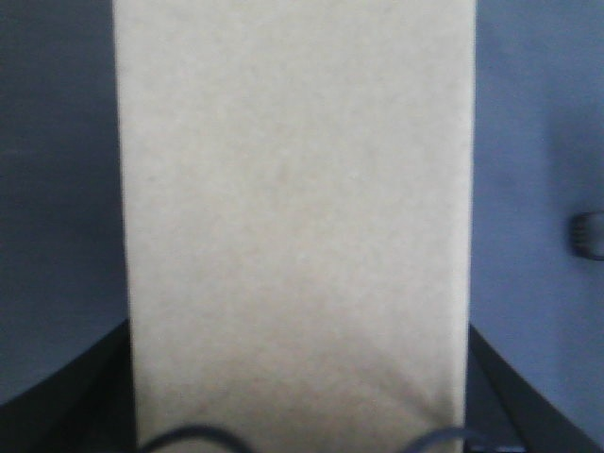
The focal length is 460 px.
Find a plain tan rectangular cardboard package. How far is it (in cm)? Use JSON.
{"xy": [296, 132], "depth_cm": 7.6}
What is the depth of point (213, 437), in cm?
7.2
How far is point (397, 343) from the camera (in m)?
0.075
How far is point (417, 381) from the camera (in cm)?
7.4
